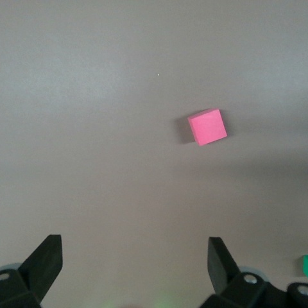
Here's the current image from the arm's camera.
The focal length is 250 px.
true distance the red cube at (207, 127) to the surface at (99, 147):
0.253 m
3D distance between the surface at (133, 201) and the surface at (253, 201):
0.291 m
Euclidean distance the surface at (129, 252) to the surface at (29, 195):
0.289 m
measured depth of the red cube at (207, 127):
0.509 m
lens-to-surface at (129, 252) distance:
0.638 m
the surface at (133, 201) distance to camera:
0.609 m
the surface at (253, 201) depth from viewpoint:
0.601 m
